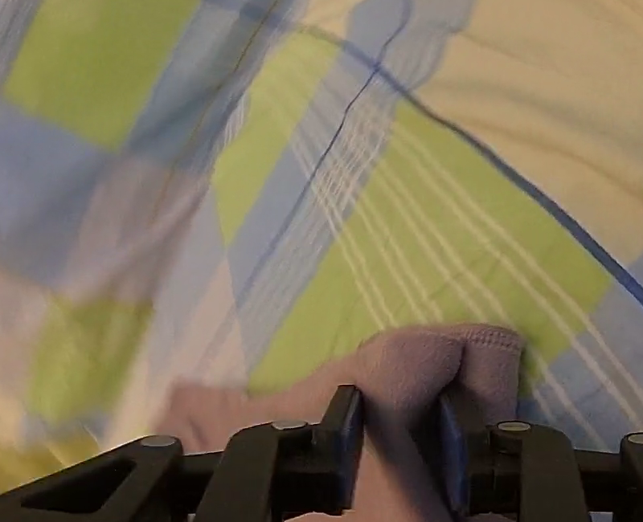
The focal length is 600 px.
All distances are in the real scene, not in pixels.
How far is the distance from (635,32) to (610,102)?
25 millimetres

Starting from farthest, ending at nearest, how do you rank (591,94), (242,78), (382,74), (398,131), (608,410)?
(242,78) → (382,74) → (398,131) → (591,94) → (608,410)

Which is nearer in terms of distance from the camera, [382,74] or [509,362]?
[509,362]

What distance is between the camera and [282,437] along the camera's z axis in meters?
0.10

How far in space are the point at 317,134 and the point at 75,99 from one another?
0.982 feet

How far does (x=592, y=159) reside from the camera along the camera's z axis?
0.512 ft

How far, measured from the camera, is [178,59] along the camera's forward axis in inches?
21.26

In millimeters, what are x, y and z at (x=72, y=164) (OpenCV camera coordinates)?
(-245, -94, 548)

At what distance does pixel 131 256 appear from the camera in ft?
1.95

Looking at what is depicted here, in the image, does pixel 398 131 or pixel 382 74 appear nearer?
pixel 398 131

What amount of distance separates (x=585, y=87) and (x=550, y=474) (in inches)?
5.12

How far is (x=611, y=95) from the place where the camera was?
155 millimetres

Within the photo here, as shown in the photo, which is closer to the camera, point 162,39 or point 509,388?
point 509,388

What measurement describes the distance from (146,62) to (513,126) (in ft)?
1.44

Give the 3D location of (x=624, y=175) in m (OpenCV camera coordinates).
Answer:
(0.081, -0.023, 0.146)

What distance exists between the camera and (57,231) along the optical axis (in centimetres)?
56.7

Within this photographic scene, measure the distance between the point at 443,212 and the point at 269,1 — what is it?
0.41 m

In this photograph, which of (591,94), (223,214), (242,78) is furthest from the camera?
(242,78)

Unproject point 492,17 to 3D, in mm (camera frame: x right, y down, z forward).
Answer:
(67, -100, 223)

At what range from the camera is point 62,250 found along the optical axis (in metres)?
0.58

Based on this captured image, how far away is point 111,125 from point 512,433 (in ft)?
1.75

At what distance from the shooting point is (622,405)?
0.13 metres

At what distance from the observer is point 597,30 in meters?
0.17
